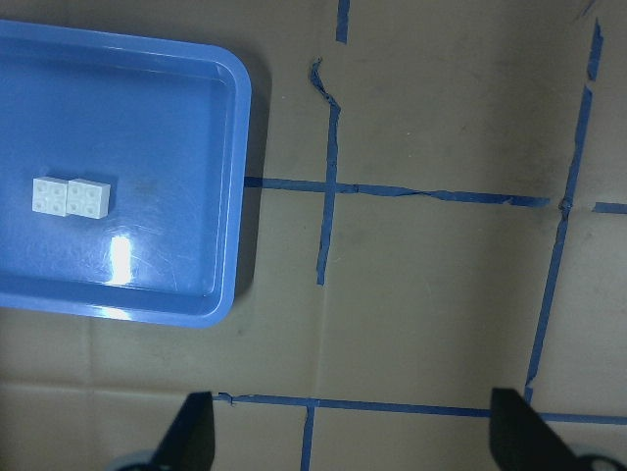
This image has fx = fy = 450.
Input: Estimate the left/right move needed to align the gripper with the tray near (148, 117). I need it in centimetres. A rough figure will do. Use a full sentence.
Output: To be in line with the tray near (148, 117), the fingertips should slide 17 centimetres to the left.
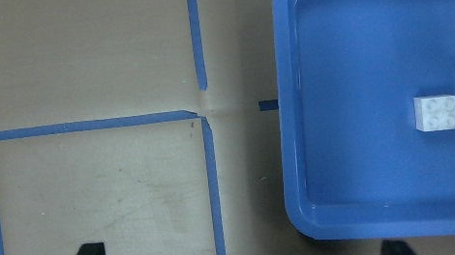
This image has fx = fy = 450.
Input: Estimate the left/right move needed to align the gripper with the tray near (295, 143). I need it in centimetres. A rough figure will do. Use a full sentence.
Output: To be in line with the tray near (295, 143), the fingertips should slide 7 centimetres to the right.
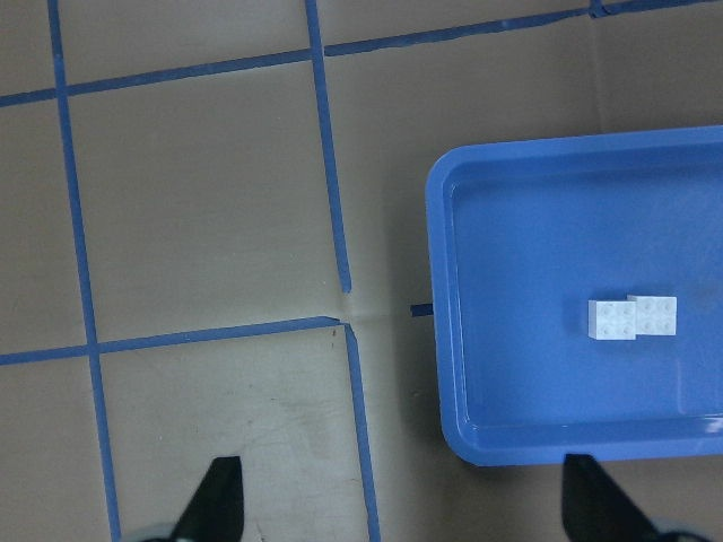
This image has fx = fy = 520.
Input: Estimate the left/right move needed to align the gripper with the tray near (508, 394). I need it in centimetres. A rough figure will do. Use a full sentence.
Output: To be in line with the tray near (508, 394), the fingertips should slide 12 centimetres to the right.
